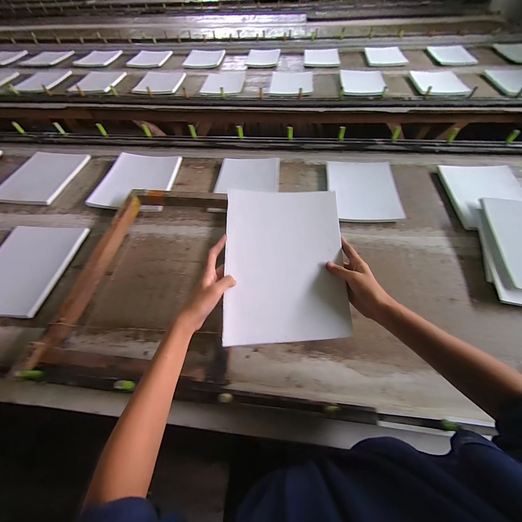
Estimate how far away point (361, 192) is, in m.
0.693
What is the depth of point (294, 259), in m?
0.374
